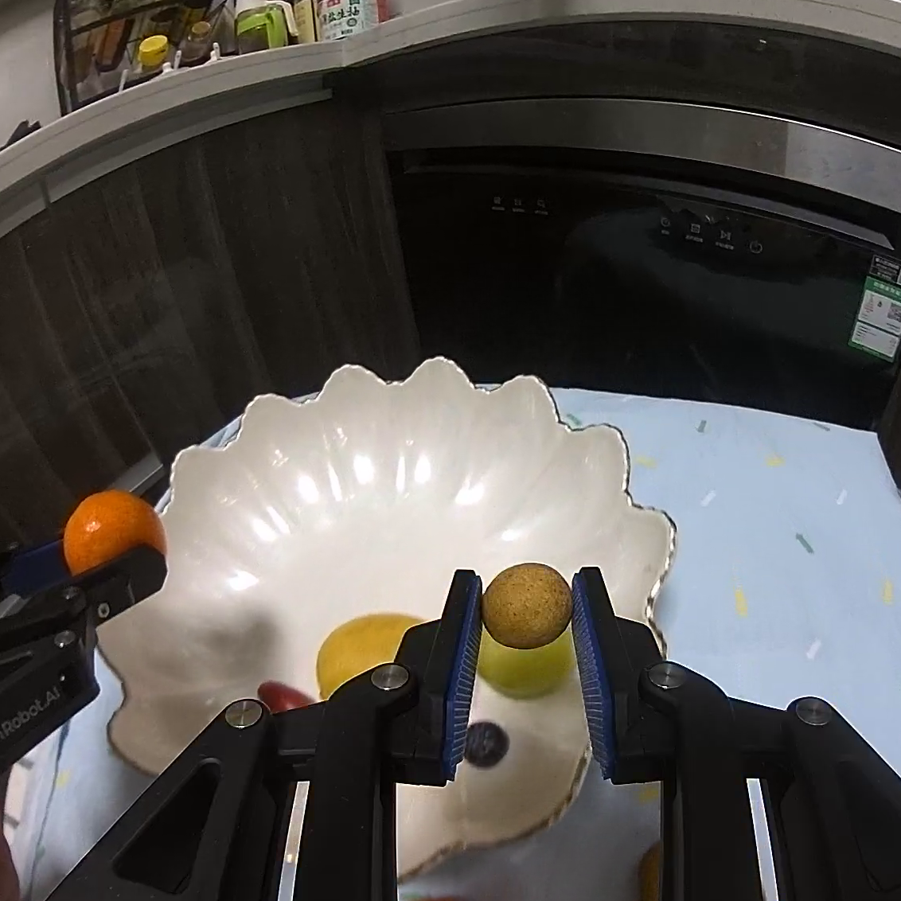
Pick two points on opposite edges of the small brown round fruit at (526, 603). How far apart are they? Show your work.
Physical size ~ 2.0 cm
Edges: (526, 563), (526, 649)
Size in the image = 649 - 563 = 86 px
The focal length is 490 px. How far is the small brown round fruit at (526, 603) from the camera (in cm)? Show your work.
Distance from the camera = focal length * physical size / size in the image = 490 * 2.0 / 86 = 11.4 cm
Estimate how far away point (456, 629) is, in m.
0.090
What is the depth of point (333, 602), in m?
0.247
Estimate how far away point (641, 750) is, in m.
0.061
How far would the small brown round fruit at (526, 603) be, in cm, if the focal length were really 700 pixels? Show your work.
Distance from the camera = focal length * physical size / size in the image = 700 * 2.0 / 86 = 16.3 cm
